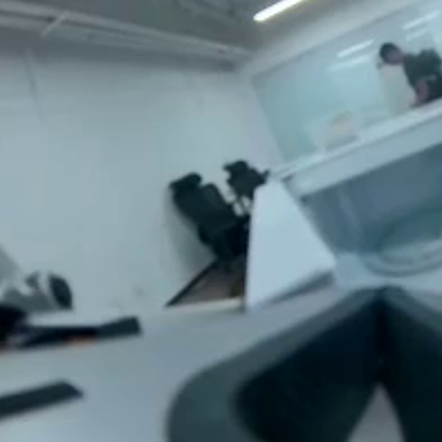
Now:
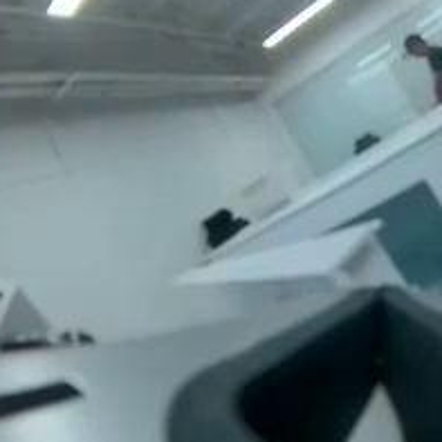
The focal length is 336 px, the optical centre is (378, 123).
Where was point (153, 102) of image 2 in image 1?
[135, 55]
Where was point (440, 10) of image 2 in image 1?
[429, 15]
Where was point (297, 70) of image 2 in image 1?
[280, 49]
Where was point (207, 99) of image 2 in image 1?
[188, 62]
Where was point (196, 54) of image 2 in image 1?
[184, 16]
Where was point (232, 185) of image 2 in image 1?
[202, 151]
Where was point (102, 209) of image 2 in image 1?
[70, 155]
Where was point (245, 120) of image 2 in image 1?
[222, 89]
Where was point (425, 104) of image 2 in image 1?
[404, 99]
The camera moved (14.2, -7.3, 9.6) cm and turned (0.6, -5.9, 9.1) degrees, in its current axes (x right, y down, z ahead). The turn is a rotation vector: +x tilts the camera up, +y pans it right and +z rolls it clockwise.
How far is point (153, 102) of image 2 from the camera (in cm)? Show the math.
Match in image 1: (135, 55)
Lens distortion: too large to triangulate
Depth ≈ 377.7 cm
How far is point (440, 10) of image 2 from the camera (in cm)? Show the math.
Match in image 1: (429, 15)
Lens distortion: small
Corrected for the turn = (429, 15) rotated by (-0.6, 5.9, -9.1) degrees = (447, 7)
Shift in x = 447 - 440 = 7 px, too small to triangulate
Depth ≈ 515.4 cm
